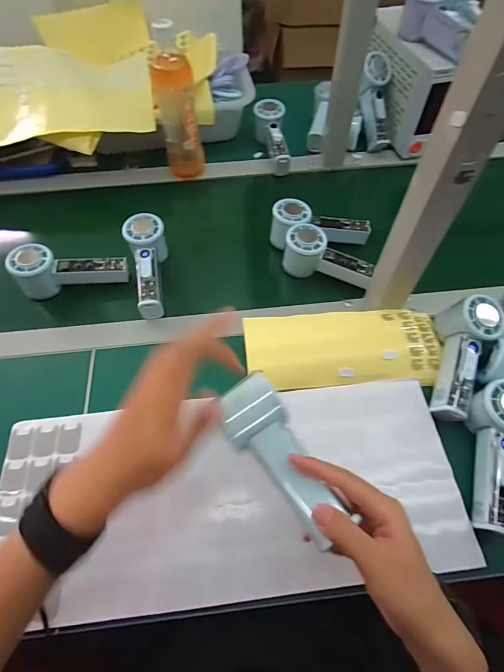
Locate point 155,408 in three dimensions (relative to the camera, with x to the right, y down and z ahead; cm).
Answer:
(-6.7, 5.1, 25.5)

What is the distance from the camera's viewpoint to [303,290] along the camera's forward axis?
59.1 centimetres

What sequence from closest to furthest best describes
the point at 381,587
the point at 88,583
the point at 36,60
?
the point at 381,587 < the point at 88,583 < the point at 36,60

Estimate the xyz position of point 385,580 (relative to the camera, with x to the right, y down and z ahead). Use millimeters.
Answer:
(91, 167, 250)

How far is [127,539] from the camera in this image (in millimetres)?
360

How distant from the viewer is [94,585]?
342mm

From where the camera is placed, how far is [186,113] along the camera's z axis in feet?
1.894

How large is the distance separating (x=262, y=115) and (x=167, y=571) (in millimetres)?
715

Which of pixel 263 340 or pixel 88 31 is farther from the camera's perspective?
pixel 88 31

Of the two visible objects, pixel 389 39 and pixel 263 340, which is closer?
pixel 263 340

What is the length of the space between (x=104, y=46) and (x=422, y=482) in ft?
3.037

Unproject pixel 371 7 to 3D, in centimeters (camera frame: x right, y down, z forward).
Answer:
(16.0, -44.1, 49.2)

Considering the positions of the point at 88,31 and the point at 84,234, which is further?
the point at 84,234

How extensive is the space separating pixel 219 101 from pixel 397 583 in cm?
73.9

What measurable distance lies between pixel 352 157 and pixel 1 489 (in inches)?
28.91

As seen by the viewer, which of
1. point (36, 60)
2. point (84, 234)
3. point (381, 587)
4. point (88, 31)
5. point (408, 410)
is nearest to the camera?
point (381, 587)

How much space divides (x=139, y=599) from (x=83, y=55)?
902 millimetres

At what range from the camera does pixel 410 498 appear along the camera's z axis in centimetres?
37.7

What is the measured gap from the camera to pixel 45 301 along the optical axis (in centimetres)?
53.8

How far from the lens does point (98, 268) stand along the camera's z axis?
524 mm

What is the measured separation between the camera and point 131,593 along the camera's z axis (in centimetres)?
34.0

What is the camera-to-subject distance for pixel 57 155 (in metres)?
0.656

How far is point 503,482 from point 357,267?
0.305m
